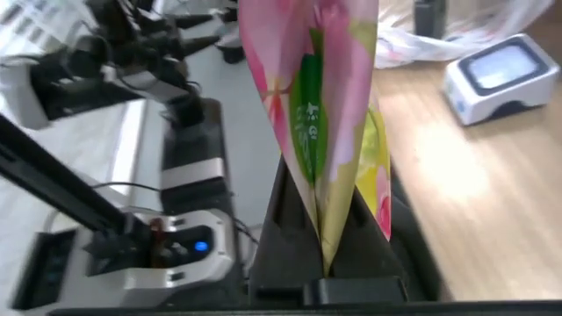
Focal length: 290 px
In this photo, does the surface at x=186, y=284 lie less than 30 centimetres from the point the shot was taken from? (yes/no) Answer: no
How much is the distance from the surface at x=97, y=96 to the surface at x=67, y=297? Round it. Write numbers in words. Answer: thirty-six centimetres
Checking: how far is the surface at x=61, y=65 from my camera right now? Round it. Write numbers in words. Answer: fifty-two centimetres
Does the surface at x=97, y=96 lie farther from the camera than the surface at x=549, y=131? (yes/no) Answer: yes
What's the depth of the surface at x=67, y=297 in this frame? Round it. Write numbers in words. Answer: forty-three centimetres
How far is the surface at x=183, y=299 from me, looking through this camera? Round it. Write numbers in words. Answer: forty-five centimetres
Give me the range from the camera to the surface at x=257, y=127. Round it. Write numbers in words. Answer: one hundred seventy-two centimetres
